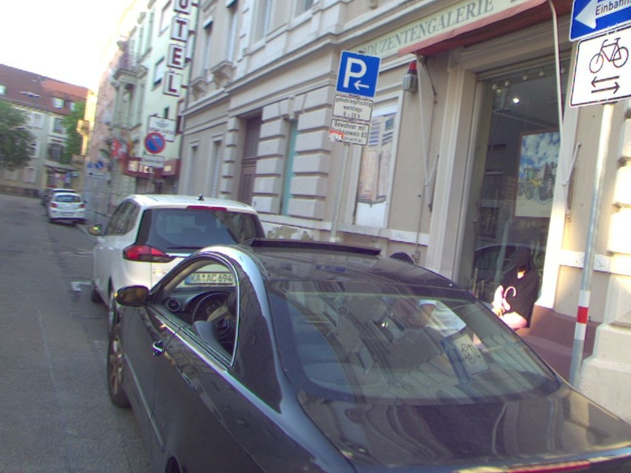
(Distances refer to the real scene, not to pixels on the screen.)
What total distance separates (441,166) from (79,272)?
8.57 meters

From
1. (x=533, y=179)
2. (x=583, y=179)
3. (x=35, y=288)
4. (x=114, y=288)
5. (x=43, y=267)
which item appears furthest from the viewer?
(x=43, y=267)

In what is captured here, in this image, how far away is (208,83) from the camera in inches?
798

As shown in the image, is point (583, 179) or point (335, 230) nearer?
point (583, 179)

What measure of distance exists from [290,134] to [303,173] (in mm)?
1764

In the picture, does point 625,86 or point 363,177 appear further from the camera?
point 363,177

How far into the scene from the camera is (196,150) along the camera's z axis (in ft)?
70.3

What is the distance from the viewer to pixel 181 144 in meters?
23.4

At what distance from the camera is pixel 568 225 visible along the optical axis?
5916 mm

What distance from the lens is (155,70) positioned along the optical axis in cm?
3110

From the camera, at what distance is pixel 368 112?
6.22 meters

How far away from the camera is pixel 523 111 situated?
9498 mm

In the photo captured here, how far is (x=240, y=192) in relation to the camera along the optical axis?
16.5 metres

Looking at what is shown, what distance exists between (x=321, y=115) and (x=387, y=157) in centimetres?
227

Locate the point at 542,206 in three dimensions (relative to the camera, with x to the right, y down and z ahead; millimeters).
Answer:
(2750, -350, 7142)

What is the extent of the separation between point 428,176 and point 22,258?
10.3 m

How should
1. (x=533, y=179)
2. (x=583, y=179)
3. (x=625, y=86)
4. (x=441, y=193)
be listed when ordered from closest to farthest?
(x=625, y=86)
(x=583, y=179)
(x=533, y=179)
(x=441, y=193)

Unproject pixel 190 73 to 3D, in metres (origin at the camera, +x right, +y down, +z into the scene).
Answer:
(-4.71, -5.98, 23.33)

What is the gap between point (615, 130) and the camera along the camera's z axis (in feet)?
18.2

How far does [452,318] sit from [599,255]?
301cm

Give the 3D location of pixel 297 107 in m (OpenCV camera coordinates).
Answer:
(-0.35, -2.53, 12.34)

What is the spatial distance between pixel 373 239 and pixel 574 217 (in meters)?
3.75

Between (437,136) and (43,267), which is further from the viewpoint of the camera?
(43,267)
